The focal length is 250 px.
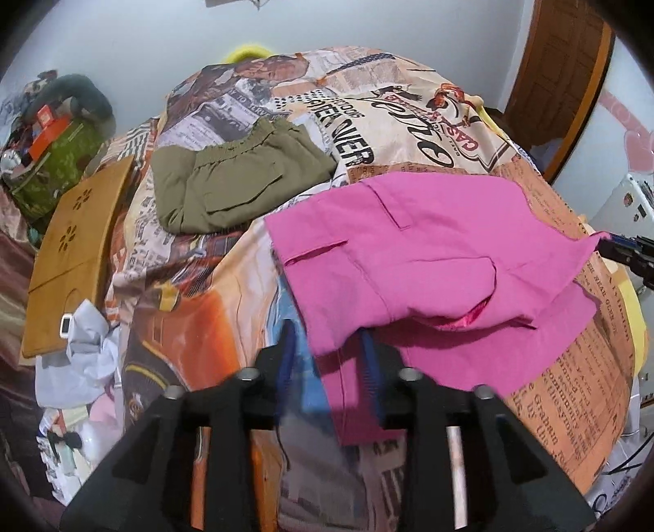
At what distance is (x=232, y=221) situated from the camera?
1.029 feet

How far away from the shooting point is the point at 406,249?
0.562 feet

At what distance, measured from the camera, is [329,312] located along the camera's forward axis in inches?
5.75

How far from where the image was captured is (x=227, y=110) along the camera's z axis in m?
0.471

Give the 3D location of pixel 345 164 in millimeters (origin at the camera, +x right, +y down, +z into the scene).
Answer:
(21, -125, 300)

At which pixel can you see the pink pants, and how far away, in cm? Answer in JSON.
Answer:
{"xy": [429, 254], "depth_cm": 16.5}

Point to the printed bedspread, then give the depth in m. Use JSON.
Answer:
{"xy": [409, 123], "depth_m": 0.352}

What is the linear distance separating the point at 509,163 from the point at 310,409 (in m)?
0.476

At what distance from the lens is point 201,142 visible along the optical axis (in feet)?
1.371

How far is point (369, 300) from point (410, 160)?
0.258 m

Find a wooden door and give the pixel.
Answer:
[568,74]

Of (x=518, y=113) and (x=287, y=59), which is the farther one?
(x=518, y=113)

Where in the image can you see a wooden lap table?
(78,246)

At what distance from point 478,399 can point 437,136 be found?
0.400 m

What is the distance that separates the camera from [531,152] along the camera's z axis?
125.8 cm

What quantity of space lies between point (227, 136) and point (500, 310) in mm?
536

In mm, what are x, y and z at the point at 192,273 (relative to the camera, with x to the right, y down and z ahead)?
(-166, 11, 275)

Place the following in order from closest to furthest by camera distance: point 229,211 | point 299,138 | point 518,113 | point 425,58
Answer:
point 229,211 → point 299,138 → point 425,58 → point 518,113

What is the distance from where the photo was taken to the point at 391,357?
91 millimetres

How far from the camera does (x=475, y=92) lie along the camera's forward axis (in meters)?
1.497

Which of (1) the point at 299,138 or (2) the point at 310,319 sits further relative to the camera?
(1) the point at 299,138
